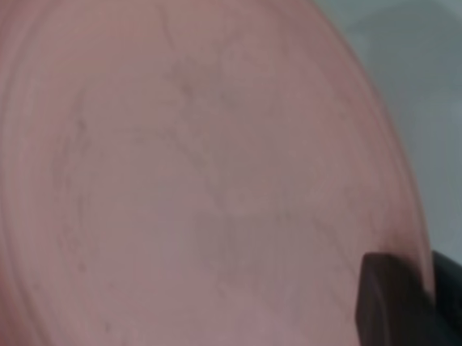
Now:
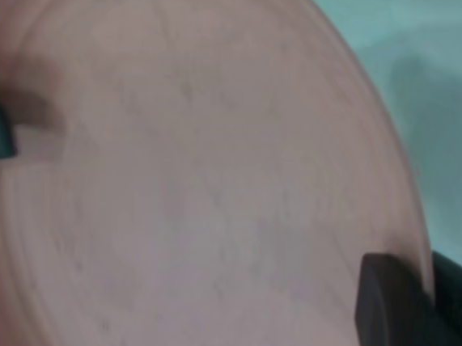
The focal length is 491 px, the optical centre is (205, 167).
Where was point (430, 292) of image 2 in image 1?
on the gripper
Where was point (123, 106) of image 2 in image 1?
out of view
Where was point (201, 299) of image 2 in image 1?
out of view
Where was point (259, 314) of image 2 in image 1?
out of view
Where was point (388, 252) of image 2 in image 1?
moved
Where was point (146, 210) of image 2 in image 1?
out of view
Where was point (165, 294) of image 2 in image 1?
out of view
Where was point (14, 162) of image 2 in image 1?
out of view
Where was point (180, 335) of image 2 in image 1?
out of view
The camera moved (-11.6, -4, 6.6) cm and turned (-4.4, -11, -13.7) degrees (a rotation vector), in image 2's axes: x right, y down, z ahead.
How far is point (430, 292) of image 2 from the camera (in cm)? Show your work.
Same point in image 1: it moves with the camera, so can't triangulate
Estimated depth ≈ 11.3 cm
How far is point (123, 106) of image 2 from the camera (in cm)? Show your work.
Same point in image 1: out of view, so can't triangulate
Estimated depth ≈ 17.4 cm
